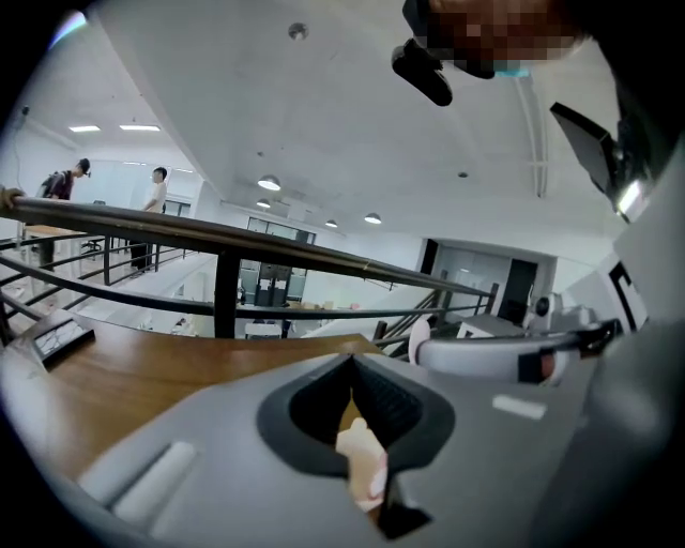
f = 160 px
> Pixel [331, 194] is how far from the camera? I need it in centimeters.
About 558.9 cm.
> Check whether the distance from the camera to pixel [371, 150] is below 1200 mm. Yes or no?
No.
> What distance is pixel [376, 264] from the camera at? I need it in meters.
About 0.630 m.
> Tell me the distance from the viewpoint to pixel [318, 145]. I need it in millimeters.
About 3082 mm.
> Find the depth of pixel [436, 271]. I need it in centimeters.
About 561.4 cm.
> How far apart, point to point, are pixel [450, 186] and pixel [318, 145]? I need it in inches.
About 134.4 in.
